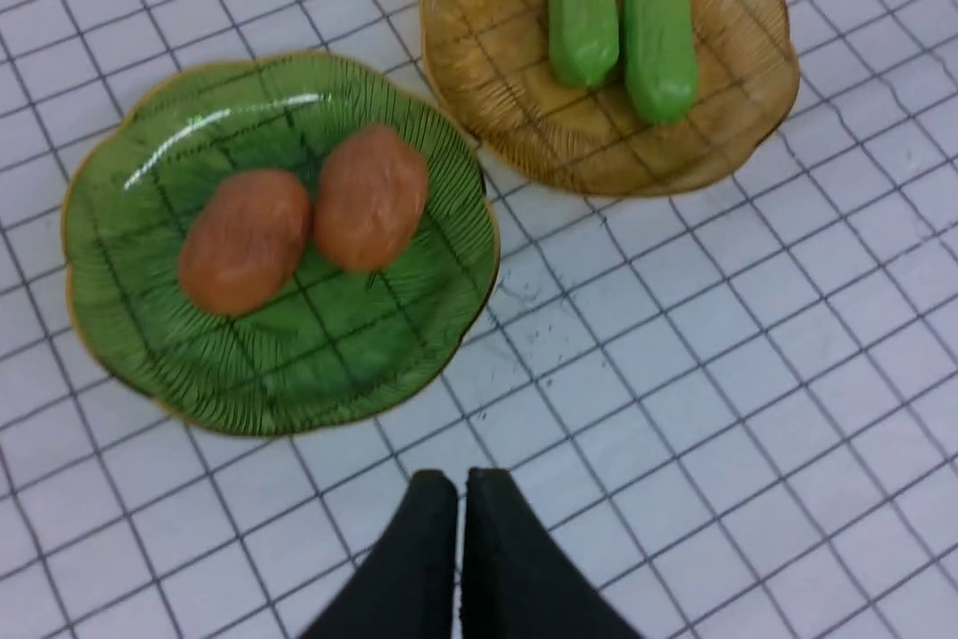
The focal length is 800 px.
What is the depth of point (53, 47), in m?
0.535
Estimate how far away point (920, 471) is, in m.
0.482
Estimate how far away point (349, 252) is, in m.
0.447
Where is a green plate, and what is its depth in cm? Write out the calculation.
Pixel: (302, 366)
Edge pixels: (68, 272), (493, 218)
Span in pixels = √((493 − 68)² + (272 − 218)²) = 428 px
Real span ≈ 24.3 cm
Distance = focal length × real span ÷ span in pixels = 800 × 24.3 ÷ 428 = 45.4 cm
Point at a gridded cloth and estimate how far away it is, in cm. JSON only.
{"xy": [727, 378], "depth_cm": 49.2}
